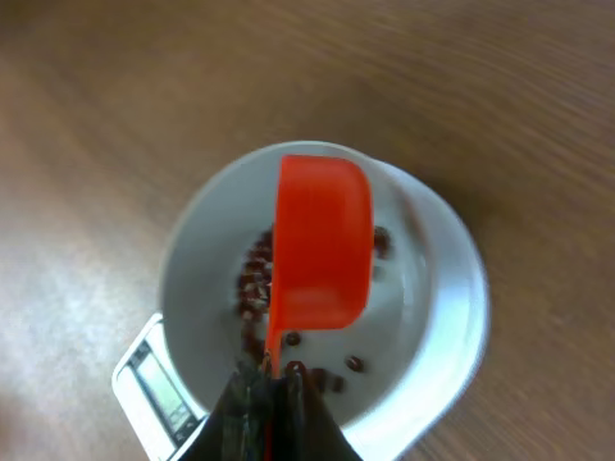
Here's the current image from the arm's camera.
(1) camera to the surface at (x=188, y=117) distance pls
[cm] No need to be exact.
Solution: About 34 centimeters.
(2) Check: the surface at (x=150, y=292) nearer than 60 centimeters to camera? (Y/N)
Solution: Y.
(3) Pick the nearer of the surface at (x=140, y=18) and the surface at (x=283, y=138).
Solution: The surface at (x=283, y=138).
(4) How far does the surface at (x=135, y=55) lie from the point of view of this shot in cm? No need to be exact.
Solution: About 39 centimeters.
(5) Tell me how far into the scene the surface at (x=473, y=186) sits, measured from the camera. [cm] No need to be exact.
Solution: About 24 centimeters.
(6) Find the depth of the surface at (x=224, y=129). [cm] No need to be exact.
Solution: About 32 centimeters.
